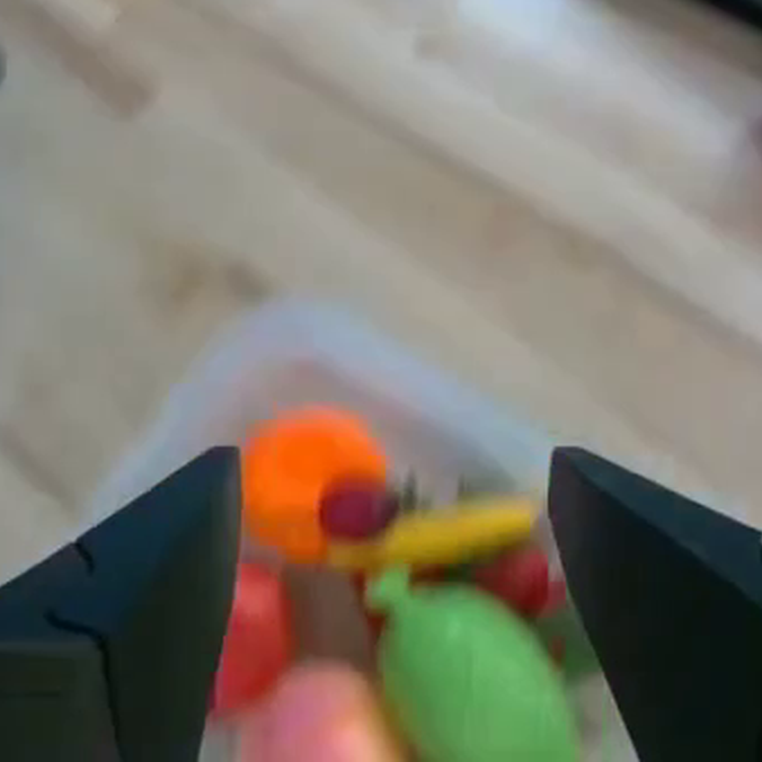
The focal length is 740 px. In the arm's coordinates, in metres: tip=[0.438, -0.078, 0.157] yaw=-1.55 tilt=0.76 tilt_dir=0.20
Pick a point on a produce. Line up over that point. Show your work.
Produce: at (404, 605)
Going straight down, the gripper lands at: (450, 569)
Gap right in the picture ≈ -0.013 m
Gap up in the picture ≈ -0.011 m
Picture right, in the arm's axes = (cos(yaw), sin(yaw)) = (cos(-1.55), sin(-1.55)) = (0.021, -1.000)
Picture up, in the arm's axes = (-sin(yaw), cos(yaw)) = (1.000, 0.021)
Move = gap right × picture right + gap up × picture up = -0.013 × (0.021, -1.000) + (-0.011) × (1.000, 0.021) = (-0.011, 0.013) m
Goal = tip + move = (0.438, -0.078) + (-0.011, 0.013) = (0.427, -0.065) m
Distance to move = √((-0.011)² + 0.013²) = 0.017 m
Lined up before the move (within 0.02 m)? 0.017 < 0.02, so yes
